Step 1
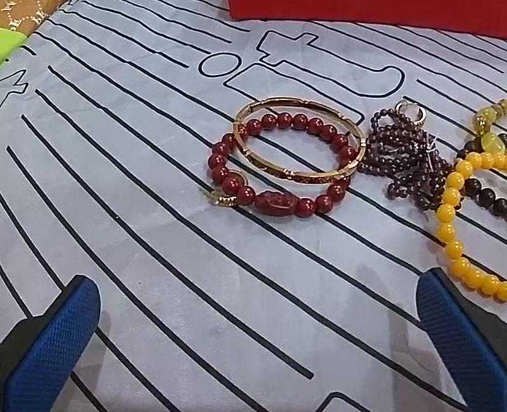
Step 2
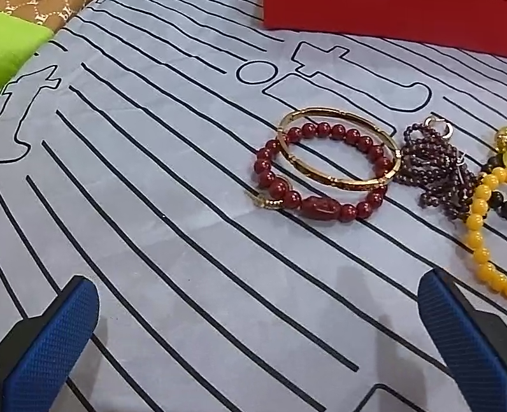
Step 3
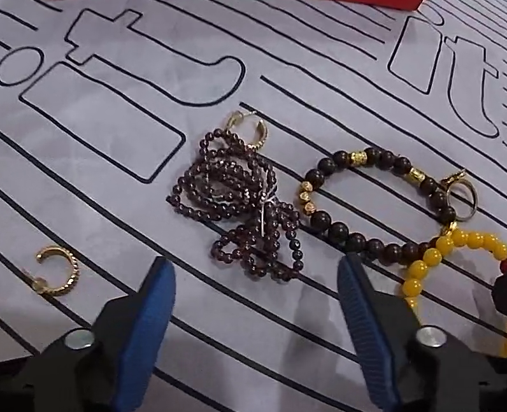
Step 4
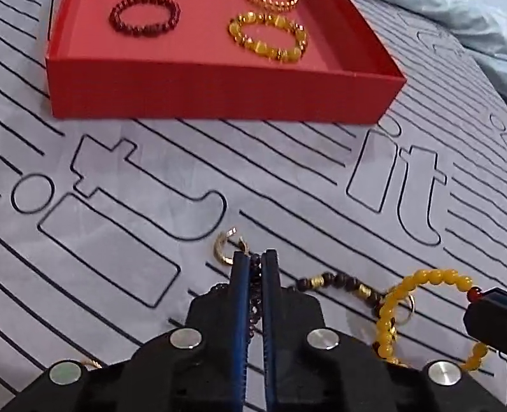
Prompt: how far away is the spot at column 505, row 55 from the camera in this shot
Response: about 53.2 cm

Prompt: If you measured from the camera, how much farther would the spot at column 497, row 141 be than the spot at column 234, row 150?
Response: about 10.4 cm

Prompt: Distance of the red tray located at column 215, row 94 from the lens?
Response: about 23.1 cm

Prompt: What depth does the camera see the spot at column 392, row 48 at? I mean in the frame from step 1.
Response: about 22.8 cm

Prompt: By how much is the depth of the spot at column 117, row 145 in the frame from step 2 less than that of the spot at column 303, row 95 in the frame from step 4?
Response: 5.5 cm

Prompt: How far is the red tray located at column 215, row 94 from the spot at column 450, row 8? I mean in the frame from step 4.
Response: about 45.0 cm

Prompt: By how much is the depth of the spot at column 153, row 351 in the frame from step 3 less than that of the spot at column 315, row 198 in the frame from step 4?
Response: 15.1 cm

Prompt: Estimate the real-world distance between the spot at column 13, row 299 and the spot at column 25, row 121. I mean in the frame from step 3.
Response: about 7.4 cm

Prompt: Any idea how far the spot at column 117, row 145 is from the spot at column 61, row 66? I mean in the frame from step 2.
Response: about 10.5 cm

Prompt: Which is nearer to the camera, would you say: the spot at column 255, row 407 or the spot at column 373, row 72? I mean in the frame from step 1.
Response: the spot at column 255, row 407

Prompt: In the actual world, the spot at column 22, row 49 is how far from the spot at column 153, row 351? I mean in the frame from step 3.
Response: about 15.6 cm

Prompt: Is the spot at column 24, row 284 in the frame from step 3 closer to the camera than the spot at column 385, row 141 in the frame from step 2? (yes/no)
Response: yes

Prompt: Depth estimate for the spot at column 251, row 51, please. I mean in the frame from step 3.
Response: about 18.4 cm

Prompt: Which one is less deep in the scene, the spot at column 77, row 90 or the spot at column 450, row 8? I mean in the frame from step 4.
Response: the spot at column 77, row 90

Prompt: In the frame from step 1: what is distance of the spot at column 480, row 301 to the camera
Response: about 12.8 cm

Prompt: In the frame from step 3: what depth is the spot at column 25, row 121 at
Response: about 14.3 cm

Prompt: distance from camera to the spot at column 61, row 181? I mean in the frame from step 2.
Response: about 17.8 cm

